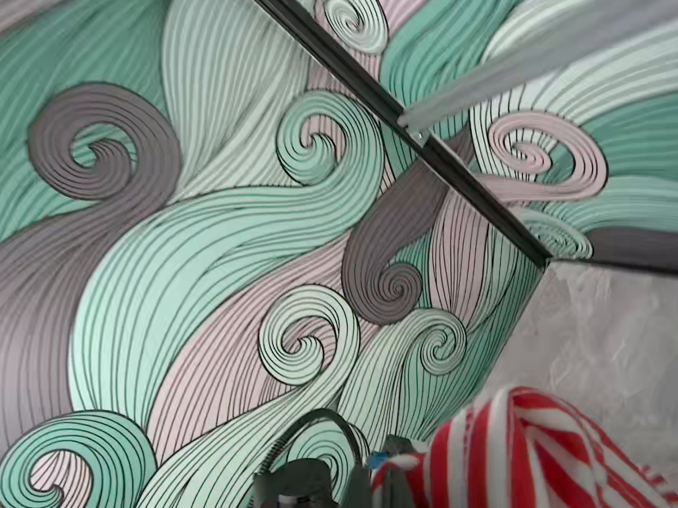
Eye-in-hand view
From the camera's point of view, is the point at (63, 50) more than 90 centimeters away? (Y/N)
N
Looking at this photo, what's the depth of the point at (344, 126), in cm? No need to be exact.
Depth: 63 centimeters.
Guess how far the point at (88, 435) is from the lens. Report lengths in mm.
Estimated at 564 millimeters.
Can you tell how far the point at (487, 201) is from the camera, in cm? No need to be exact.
Looks like 70 centimeters.
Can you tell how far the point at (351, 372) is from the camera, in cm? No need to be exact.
Around 67 centimeters.
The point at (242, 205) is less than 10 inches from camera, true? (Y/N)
N
